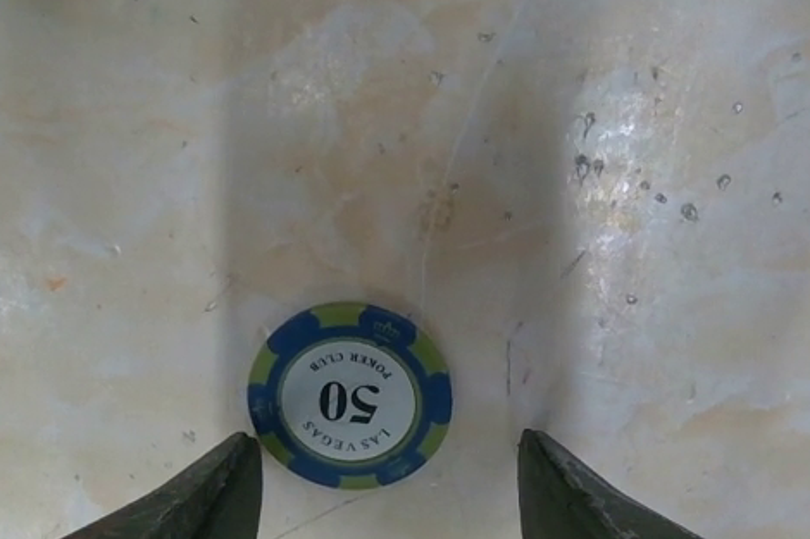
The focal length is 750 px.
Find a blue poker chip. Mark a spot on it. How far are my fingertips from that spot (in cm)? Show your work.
Where the fingertips would meet: pixel (389, 447), depth ≈ 14.9 cm
Blue poker chip: pixel (350, 398), depth ≈ 14.7 cm
Forward = object depth − fingertip depth = 14.7 − 14.9 = -0.2 cm
Right of the fingertips ≈ -0.8 cm
Down from the fingertips ≈ -1.0 cm
Straight-line distance = √(forward² + right² + down²) = √((-0.2)² + (-0.8)² + (-1.0)²) = 1.3 cm
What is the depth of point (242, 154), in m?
0.130
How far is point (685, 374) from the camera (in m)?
0.144
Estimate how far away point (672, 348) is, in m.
0.142
